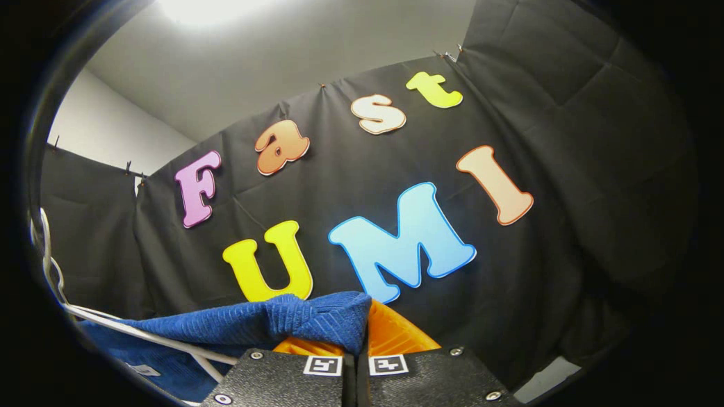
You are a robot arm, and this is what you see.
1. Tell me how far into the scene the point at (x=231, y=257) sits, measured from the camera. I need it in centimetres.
61.1 cm
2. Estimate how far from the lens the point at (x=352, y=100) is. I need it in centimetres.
80.1 cm
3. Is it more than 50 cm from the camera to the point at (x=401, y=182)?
yes
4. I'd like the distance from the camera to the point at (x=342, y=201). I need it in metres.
0.659 m
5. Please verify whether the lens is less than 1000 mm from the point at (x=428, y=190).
yes
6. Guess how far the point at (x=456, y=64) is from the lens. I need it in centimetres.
84.9 cm
